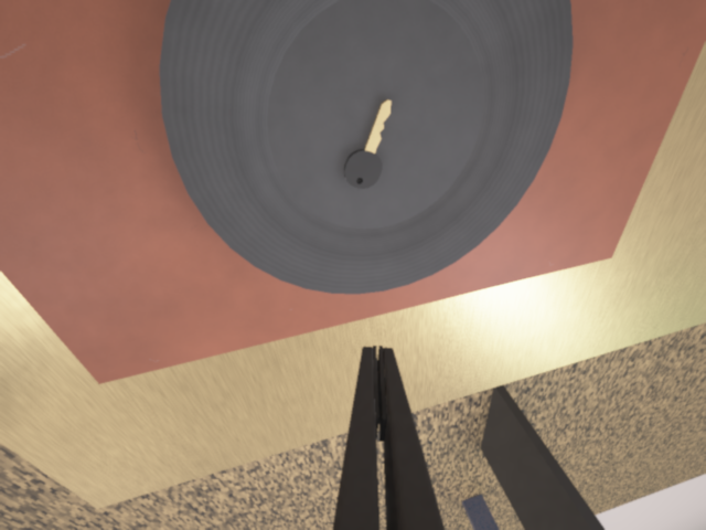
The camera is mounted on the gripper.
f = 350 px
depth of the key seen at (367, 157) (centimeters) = 19.7
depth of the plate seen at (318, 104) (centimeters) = 17.9
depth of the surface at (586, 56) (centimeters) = 20.3
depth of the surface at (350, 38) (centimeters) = 16.6
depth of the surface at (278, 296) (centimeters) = 24.7
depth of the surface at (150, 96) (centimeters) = 16.3
